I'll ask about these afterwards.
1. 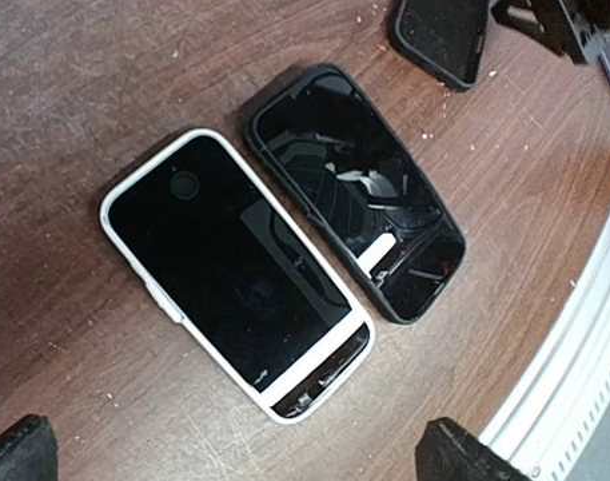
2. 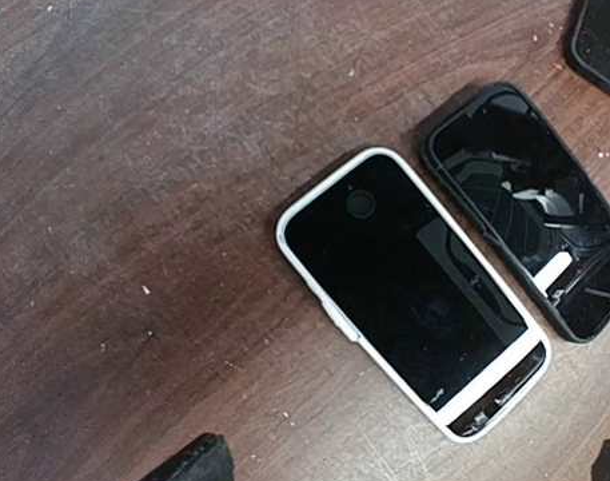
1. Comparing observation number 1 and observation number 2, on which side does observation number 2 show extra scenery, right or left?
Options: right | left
left
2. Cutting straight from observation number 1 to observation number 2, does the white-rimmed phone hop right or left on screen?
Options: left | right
right
